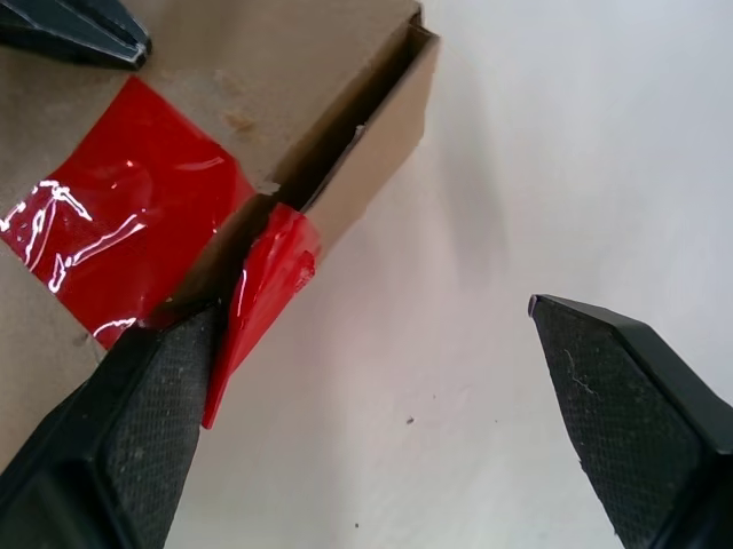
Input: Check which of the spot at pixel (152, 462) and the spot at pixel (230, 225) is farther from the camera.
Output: the spot at pixel (230, 225)
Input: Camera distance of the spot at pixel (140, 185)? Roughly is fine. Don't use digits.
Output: nine centimetres
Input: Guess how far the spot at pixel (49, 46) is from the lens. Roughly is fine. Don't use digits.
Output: ten centimetres
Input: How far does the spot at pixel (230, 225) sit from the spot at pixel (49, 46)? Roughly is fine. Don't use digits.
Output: six centimetres
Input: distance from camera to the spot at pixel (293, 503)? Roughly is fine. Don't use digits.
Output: fourteen centimetres
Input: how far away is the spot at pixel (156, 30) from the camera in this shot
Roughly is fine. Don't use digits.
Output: ten centimetres
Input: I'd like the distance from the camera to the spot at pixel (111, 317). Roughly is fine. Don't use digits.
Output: nine centimetres
